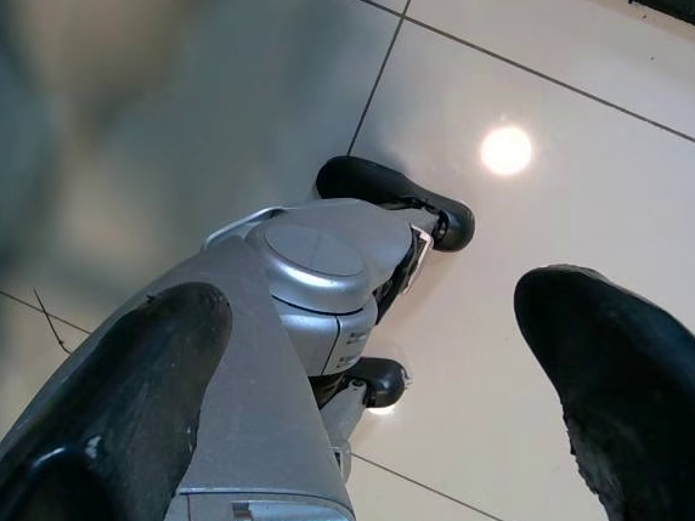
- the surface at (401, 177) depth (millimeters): 562
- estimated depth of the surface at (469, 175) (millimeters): 573
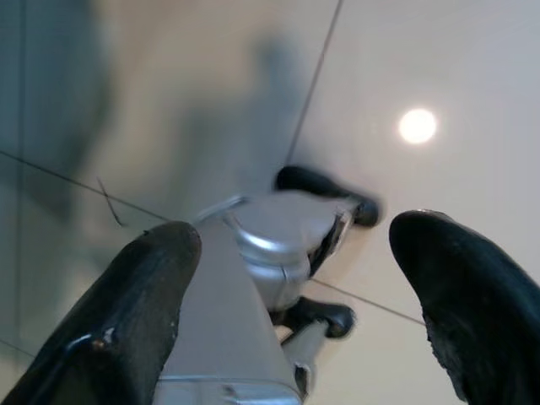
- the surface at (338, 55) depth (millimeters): 552
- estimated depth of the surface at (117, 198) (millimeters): 772
